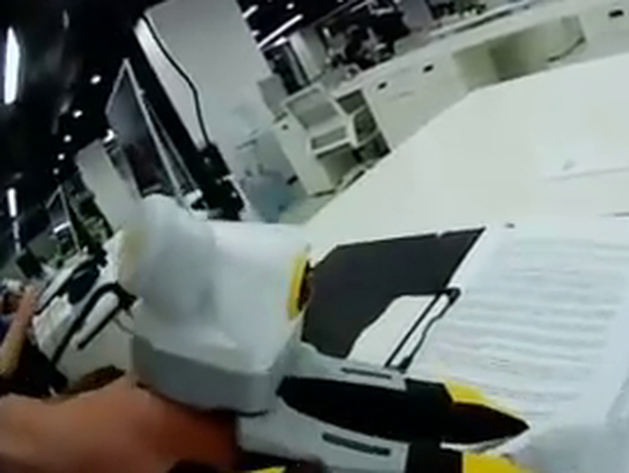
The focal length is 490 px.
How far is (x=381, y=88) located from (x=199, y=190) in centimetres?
236.2

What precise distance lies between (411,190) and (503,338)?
0.43 meters

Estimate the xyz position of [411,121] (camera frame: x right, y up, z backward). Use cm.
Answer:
(56.8, 71.1, -289.5)

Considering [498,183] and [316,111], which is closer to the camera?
[498,183]

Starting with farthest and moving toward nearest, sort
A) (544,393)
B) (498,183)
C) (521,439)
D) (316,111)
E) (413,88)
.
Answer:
(316,111) > (413,88) > (498,183) > (544,393) > (521,439)

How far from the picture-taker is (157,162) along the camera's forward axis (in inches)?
26.73

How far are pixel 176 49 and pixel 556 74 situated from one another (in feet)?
14.10

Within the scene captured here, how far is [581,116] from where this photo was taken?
61.9cm

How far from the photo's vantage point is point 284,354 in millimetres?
189

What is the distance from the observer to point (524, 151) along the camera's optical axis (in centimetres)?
61.8

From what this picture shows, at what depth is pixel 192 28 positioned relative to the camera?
15.059 ft

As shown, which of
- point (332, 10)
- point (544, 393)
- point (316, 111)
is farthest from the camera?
point (332, 10)

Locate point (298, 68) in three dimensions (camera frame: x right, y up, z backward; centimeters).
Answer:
(-26.8, 191.4, -541.0)

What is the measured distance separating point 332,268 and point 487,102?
0.60 meters

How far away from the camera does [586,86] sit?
2.440 feet

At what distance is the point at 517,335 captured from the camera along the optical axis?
0.983 ft

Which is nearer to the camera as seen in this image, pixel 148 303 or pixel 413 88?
pixel 148 303

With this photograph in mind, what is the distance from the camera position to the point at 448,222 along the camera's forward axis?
54.4 centimetres

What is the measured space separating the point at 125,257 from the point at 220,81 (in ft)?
15.59

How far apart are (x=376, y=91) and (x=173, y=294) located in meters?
3.01

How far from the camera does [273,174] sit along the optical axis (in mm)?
4393

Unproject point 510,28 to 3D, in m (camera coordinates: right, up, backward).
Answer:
(1.009, 1.181, -2.378)

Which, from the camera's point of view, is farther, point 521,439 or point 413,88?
point 413,88
